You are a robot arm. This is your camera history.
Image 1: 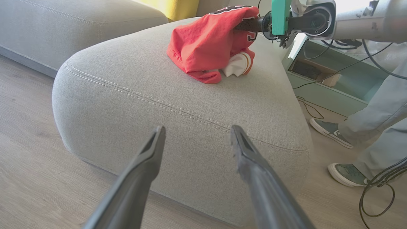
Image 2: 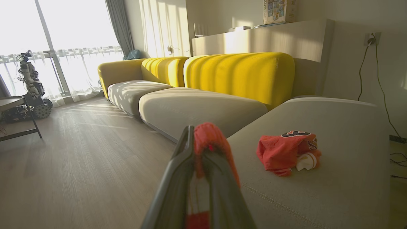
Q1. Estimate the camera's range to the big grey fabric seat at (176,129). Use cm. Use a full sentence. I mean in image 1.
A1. Measured from the camera, the big grey fabric seat at (176,129) is 28.0 centimeters away.

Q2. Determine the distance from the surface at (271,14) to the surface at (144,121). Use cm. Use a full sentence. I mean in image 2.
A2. The distance of the surface at (271,14) from the surface at (144,121) is about 158.7 centimeters.

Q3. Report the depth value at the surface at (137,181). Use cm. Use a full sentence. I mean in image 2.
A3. The surface at (137,181) appears at a camera distance of 104.0 centimeters.

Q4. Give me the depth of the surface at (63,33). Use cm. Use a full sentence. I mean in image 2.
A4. The z-distance from the camera to the surface at (63,33) is 283.9 centimeters.

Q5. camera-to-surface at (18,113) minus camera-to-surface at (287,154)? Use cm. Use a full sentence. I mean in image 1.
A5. The extra depth of the surface at (18,113) over the surface at (287,154) is 28.6 centimeters.

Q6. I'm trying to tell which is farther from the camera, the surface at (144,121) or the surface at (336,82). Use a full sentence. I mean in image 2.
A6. Of the surface at (144,121) and the surface at (336,82), the one farther from the camera is the surface at (144,121).

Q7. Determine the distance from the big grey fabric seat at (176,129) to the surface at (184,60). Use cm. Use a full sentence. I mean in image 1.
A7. As the crow flies, the big grey fabric seat at (176,129) to the surface at (184,60) is 12.9 centimeters.

